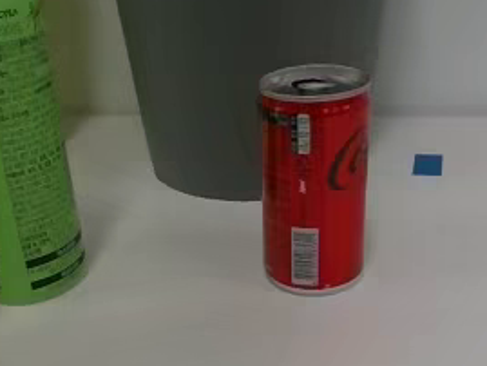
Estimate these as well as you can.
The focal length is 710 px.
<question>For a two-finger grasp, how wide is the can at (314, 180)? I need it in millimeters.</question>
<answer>49</answer>
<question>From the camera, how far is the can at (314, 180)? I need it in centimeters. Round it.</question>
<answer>33</answer>
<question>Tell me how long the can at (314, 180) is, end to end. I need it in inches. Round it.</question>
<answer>4</answer>
